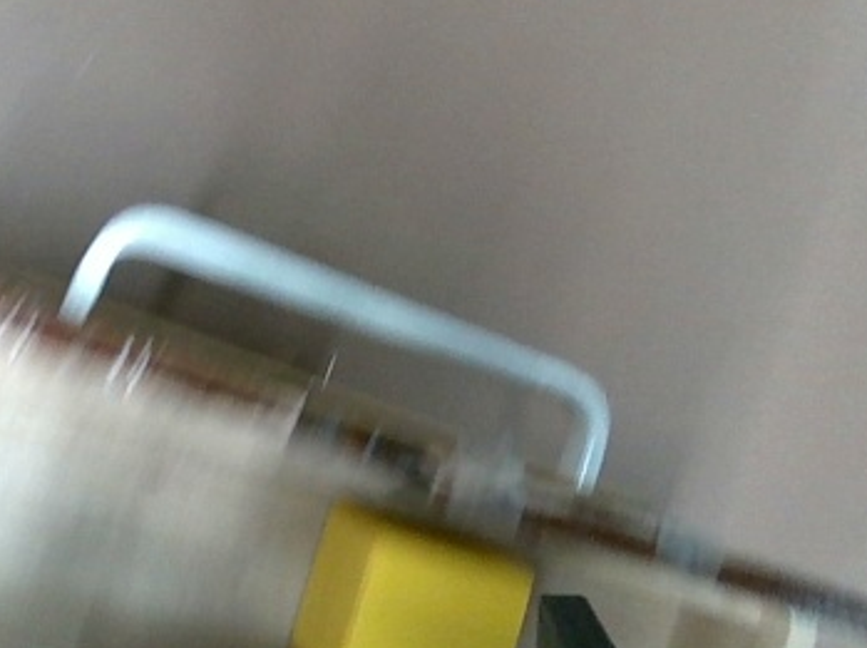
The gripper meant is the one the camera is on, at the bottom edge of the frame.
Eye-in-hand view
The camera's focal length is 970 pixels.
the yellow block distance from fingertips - 4.3 inches.
